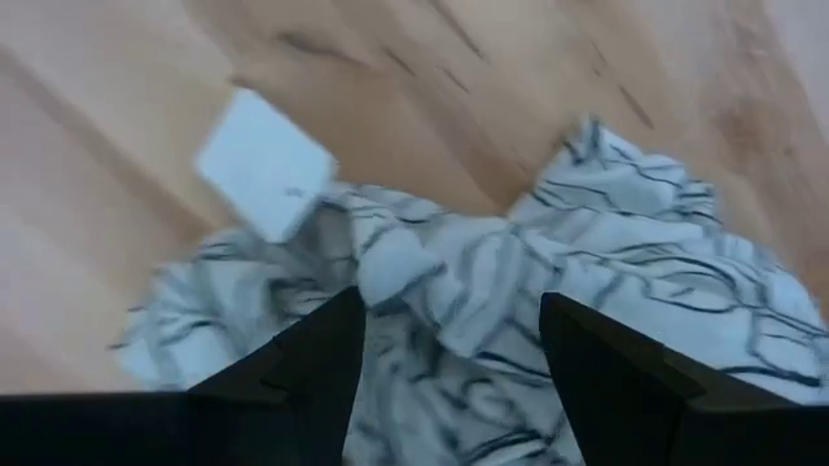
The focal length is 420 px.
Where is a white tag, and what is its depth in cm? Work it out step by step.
Pixel: (266, 163)
Edges: (229, 200), (293, 124)
Size in the image = sqrt((293 - 229)**2 + (200 - 124)**2) = 99 px
Real size ~ 3.3 cm
Distance from the camera = focal length * real size / size in the image = 420 * 3.3 / 99 = 14.0 cm
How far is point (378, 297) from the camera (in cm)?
9.8
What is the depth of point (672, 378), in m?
0.06
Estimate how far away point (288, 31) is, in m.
0.14
